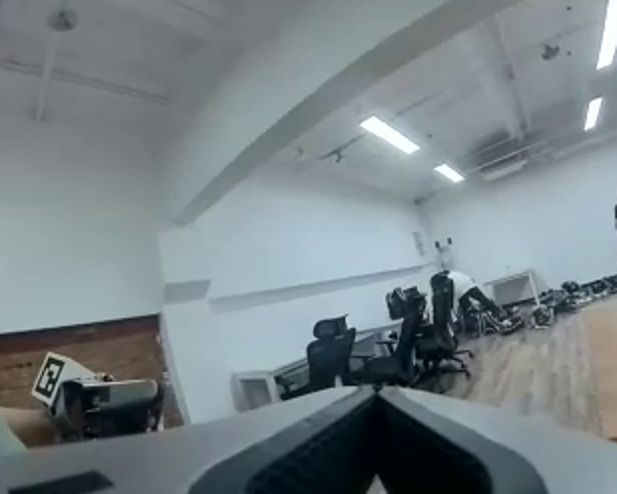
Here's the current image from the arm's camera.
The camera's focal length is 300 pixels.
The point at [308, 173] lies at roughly 445.5 centimetres from the camera.
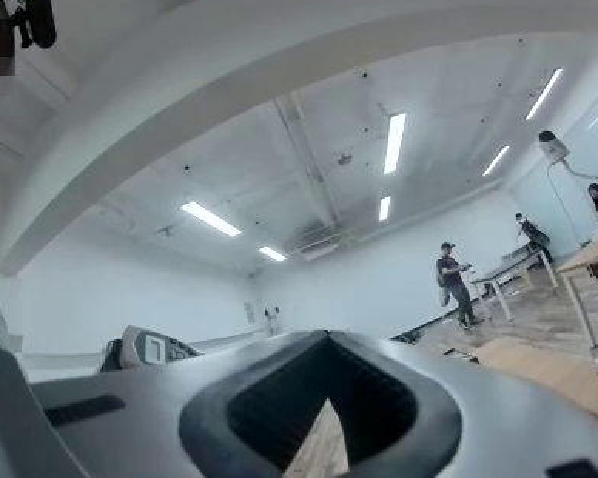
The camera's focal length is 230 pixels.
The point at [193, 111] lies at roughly 89.3 centimetres from the camera.
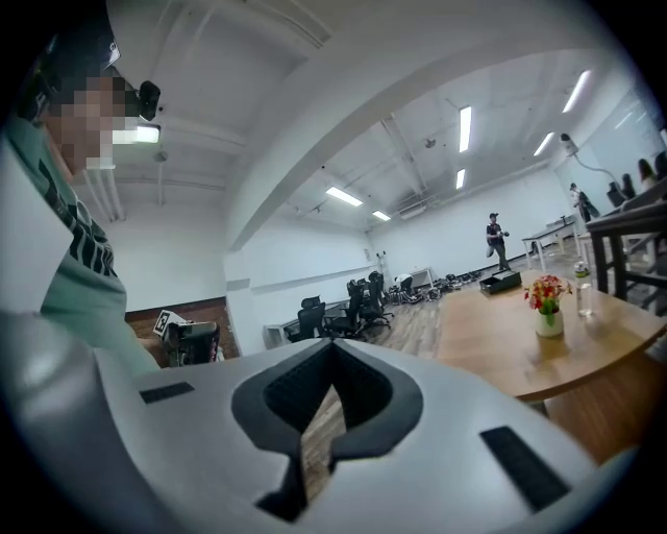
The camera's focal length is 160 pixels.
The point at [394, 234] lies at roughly 595.0 centimetres from the camera.
